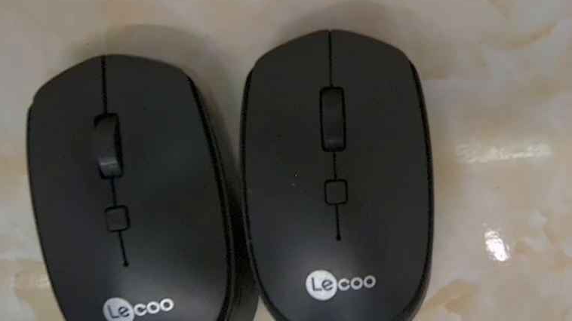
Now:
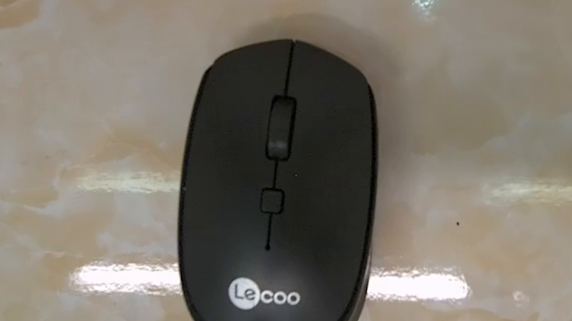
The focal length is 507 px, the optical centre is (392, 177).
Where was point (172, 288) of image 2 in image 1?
[41, 291]
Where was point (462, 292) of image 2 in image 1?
hidden
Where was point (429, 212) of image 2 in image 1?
hidden
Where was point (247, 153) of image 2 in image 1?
[72, 156]
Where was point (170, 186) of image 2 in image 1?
[21, 191]
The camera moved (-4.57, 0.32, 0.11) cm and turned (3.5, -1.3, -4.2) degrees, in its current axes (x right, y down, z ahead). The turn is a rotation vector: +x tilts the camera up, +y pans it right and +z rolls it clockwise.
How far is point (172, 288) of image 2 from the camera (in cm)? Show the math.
Match in image 1: (41, 291)
Lens distortion: small, but non-square pixels can throw off triangulation
Estimated depth ≈ 17.9 cm
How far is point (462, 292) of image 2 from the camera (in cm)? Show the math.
Match in image 1: hidden, so can't triangulate
Estimated depth ≈ 17.9 cm
